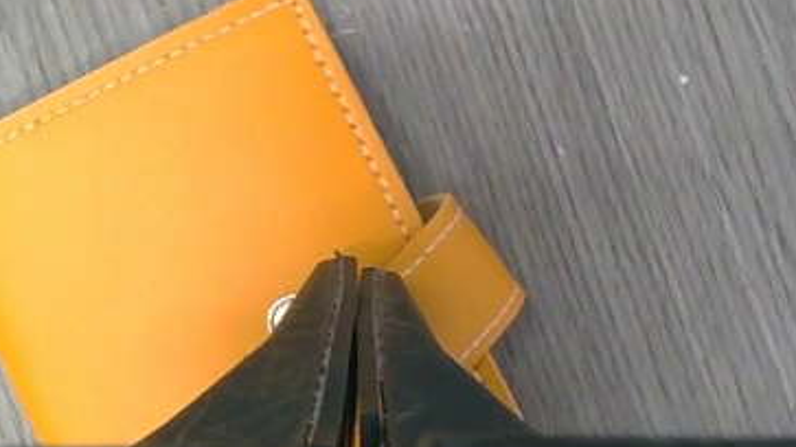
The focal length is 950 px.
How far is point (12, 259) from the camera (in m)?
0.156
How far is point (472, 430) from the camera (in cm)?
8.2
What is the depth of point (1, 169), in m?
0.156
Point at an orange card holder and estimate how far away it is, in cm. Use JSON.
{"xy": [150, 202], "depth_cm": 15.6}
